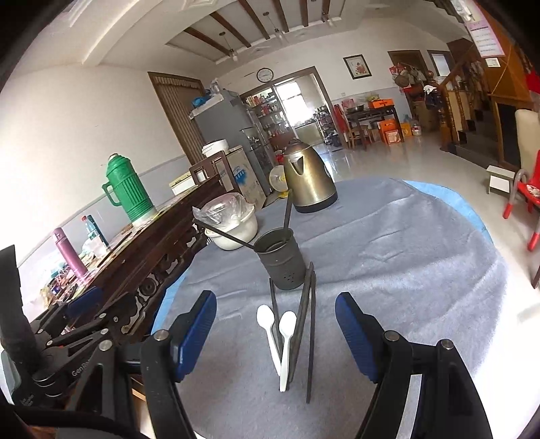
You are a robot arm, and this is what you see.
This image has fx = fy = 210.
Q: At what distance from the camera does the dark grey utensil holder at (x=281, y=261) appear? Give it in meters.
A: 0.371 m
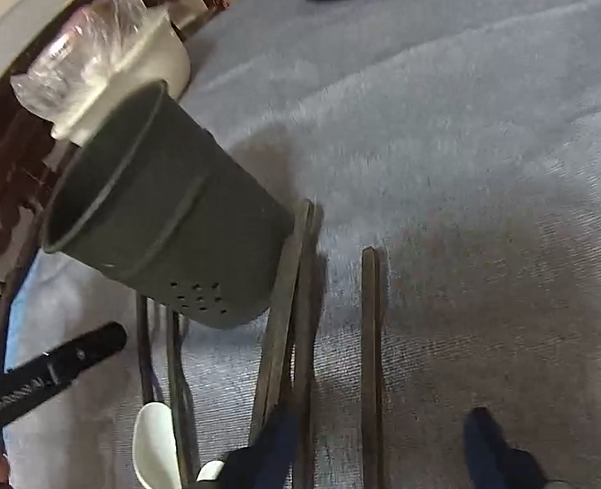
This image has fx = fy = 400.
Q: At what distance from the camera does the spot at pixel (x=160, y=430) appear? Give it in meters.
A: 0.183 m
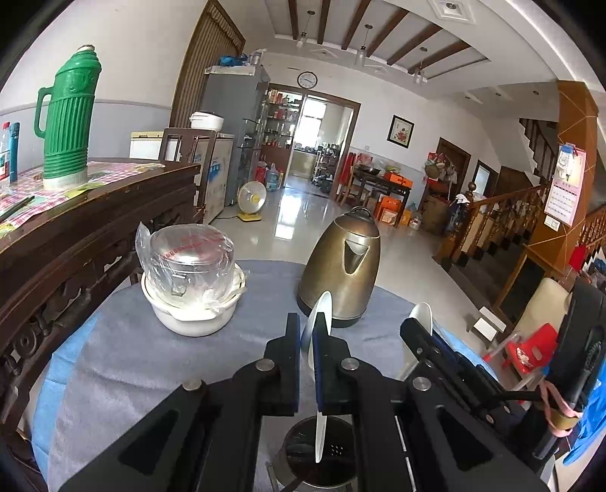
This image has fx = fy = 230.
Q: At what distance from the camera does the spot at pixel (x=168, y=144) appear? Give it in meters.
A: 1.172 m
